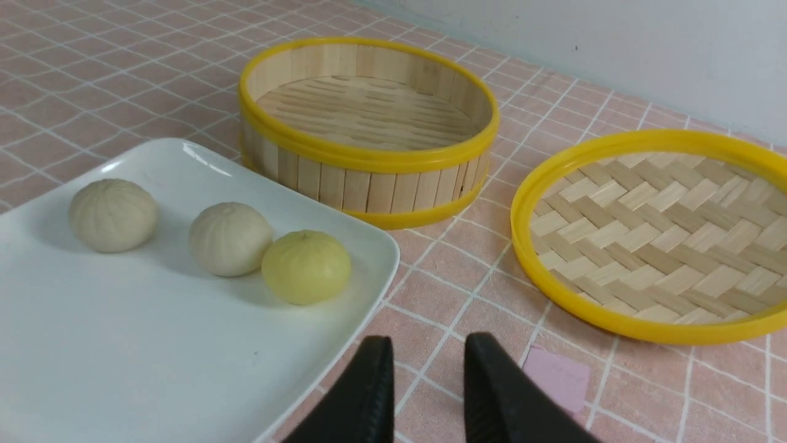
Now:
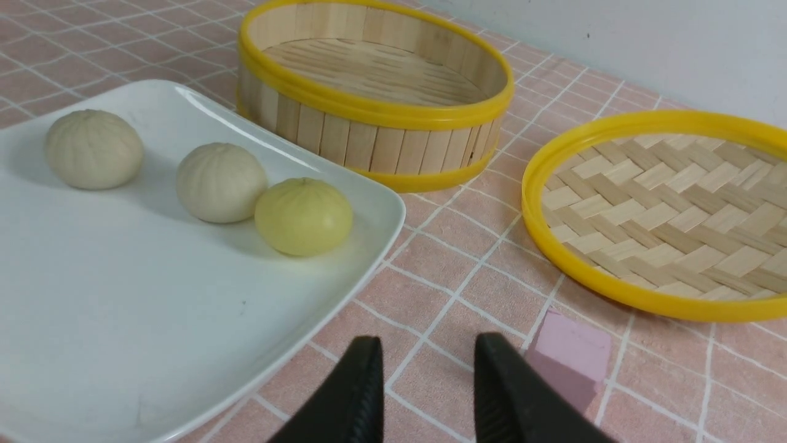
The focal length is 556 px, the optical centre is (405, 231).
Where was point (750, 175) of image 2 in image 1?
[728, 192]
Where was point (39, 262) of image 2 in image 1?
[72, 327]
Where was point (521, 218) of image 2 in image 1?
[511, 246]
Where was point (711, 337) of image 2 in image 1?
[691, 355]
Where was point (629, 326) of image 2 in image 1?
[613, 349]
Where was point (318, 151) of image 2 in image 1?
[318, 196]
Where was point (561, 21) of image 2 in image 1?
[550, 35]
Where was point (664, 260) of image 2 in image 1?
[645, 282]
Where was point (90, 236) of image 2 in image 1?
[115, 298]
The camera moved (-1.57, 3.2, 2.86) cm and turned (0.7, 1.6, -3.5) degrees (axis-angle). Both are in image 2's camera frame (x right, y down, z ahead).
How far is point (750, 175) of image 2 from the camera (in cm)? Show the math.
In image 1: (728, 192)
Lens distortion: small
Corrected for the turn = (728, 192) rotated by (-0.7, -1.6, 3.5) degrees = (709, 218)
Disparity in y = 218 - 175 = 43 px
Pixels from centre = 218 - 231 = -13 px
Depth = (focal length · move down - pixels from centre · move ahead) / disparity = (556 · 3.2 - (-13) · 2.86) / 43 = (1779.2 - (-37.18)) / 43 = 1816.38 / 43 = 42.2 cm
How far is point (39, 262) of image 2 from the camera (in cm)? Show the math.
In image 1: (72, 327)
Lens distortion: small
Corrected for the turn = (72, 327) rotated by (-0.7, -1.6, 3.5) degrees = (44, 314)
Disparity in y = 314 - 262 = 52 px
Pixels from centre = 314 - 231 = 83 px
Depth = (focal length · move down - pixels from centre · move ahead) / disparity = (556 · 3.2 - 83 · 2.86) / 52 = (1779.2 - 237.38) / 52 = 1541.82 / 52 = 29.7 cm
